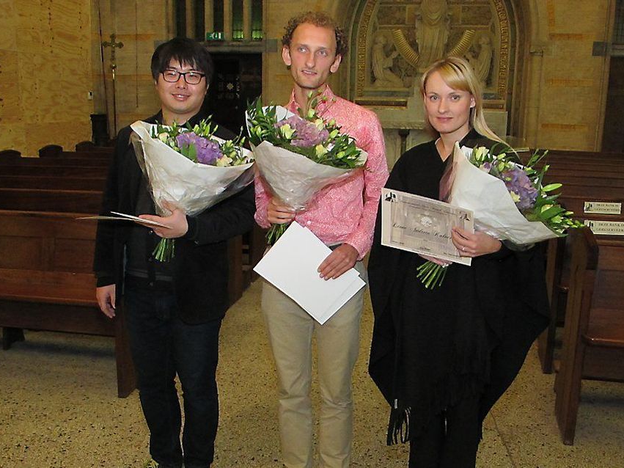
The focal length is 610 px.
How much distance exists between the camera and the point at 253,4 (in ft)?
34.6

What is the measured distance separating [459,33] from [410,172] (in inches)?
370

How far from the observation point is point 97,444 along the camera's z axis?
2820 mm

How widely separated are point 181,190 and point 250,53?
9234mm

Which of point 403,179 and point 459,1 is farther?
point 459,1

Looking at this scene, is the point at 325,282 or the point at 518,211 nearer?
the point at 518,211

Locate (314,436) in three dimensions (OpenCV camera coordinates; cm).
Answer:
(1, 98, 297)

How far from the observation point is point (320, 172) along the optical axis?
1.83 m

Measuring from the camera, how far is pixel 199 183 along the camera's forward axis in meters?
1.90

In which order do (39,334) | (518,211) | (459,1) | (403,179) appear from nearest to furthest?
(518,211) → (403,179) → (39,334) → (459,1)

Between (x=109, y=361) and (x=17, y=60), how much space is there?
6255 mm

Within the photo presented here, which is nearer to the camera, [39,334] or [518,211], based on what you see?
[518,211]

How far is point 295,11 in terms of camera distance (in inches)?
402

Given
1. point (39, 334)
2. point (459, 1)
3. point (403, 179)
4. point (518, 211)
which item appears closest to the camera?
point (518, 211)

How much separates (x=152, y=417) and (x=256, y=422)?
2.73ft

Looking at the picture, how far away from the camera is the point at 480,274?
2002mm

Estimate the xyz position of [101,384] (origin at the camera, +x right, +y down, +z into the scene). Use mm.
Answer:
(-1202, 861, 3474)

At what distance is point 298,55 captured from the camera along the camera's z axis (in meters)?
2.03

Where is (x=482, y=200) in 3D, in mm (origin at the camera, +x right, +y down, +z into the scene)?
(495, -97, 1788)

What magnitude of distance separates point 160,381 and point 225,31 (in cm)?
921

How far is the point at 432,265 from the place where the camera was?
1995mm

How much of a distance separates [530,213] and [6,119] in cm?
822

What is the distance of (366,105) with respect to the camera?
1102 centimetres
